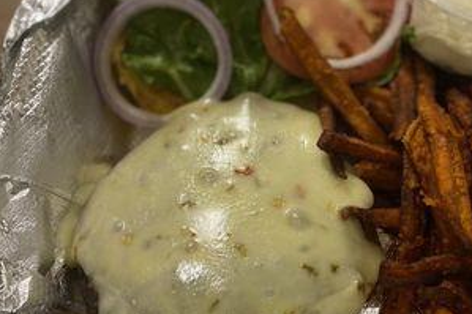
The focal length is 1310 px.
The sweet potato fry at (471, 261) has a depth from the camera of 45.6 centimetres.
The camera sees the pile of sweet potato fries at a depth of 45.8 centimetres.
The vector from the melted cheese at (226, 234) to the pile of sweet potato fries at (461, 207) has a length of 8.4 centimetres.
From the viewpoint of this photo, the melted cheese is 46.3 centimetres away.
